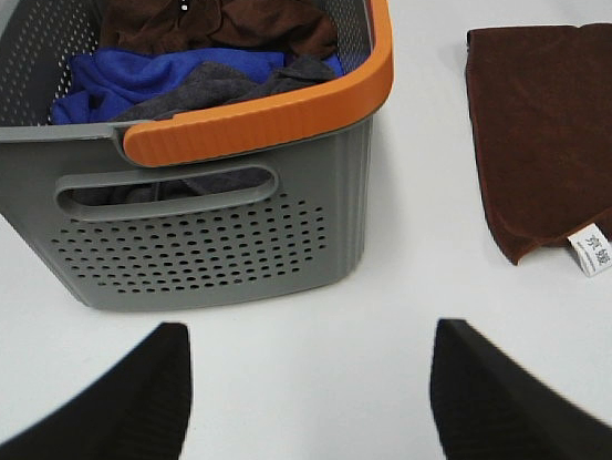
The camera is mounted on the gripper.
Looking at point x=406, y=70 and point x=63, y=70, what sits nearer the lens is point x=63, y=70.
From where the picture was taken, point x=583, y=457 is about 7 cm away.
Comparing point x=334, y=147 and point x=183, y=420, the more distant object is point x=334, y=147.
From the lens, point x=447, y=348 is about 11 cm away.
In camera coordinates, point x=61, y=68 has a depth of 48 cm.
